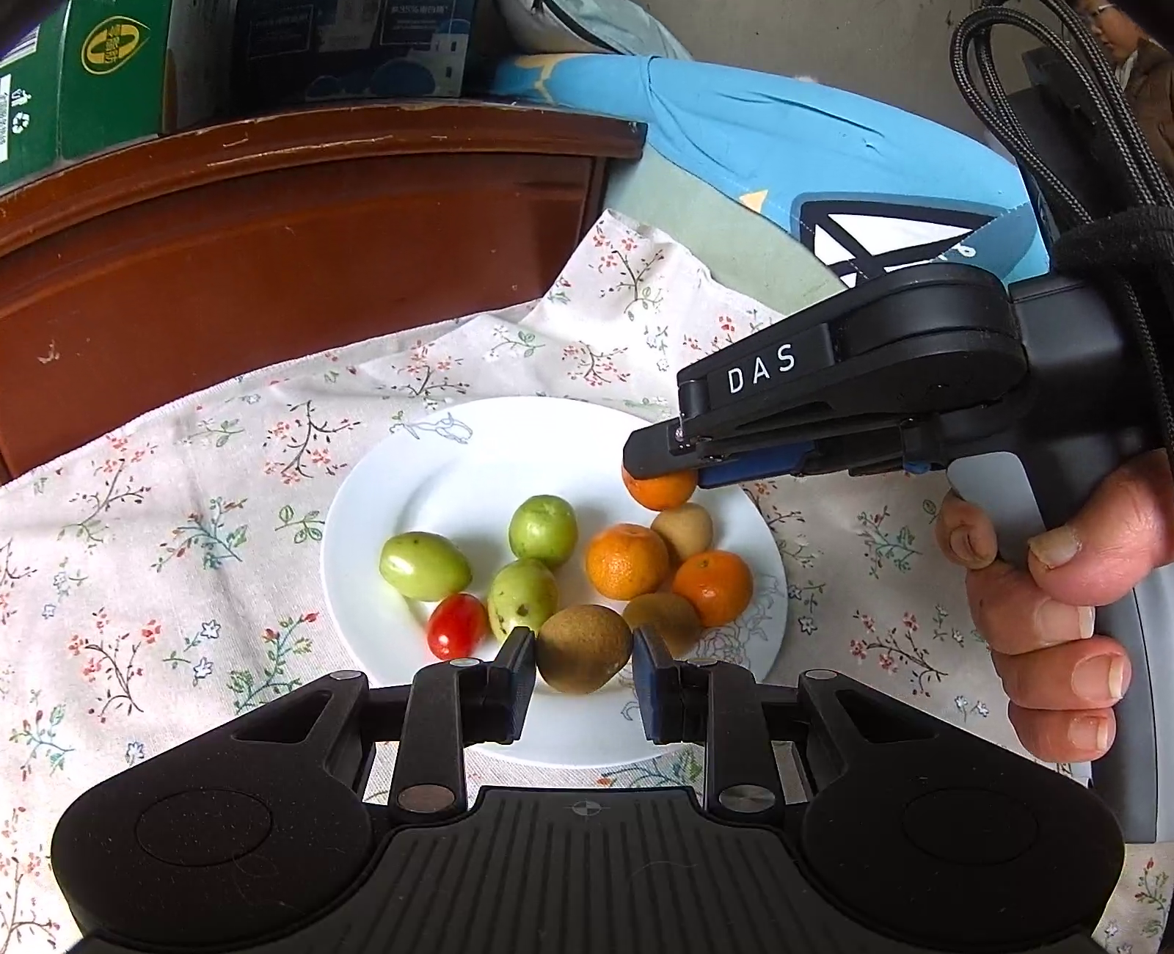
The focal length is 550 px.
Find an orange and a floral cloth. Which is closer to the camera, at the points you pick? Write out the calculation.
Orange: at (625, 561), depth ≈ 21.3 cm
Floral cloth: at (161, 591), depth ≈ 18.5 cm
Comparison: 18.5 < 21.3
Answer: floral cloth
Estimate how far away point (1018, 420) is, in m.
0.097
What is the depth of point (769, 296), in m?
0.303
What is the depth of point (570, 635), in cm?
14.5
